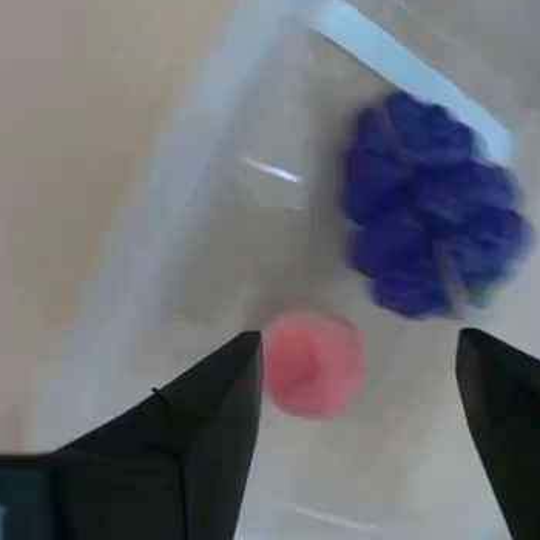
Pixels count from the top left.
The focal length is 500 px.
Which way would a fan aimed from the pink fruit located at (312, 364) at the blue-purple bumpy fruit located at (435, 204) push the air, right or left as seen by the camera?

Right.

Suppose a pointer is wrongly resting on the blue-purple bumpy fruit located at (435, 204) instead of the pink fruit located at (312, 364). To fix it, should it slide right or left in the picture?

Left.

